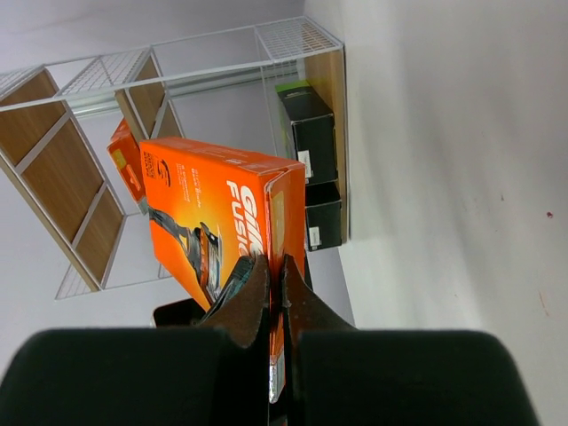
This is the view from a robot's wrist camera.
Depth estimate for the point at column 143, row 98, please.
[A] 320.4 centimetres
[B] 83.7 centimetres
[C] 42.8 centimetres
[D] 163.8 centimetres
[C]
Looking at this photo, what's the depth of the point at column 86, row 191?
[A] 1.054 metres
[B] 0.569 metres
[B]
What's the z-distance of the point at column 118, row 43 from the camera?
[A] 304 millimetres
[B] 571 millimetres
[B]
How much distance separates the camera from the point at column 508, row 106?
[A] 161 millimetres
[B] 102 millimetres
[A]
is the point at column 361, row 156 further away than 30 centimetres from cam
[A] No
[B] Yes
[B]
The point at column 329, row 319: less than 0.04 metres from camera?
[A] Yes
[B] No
[B]
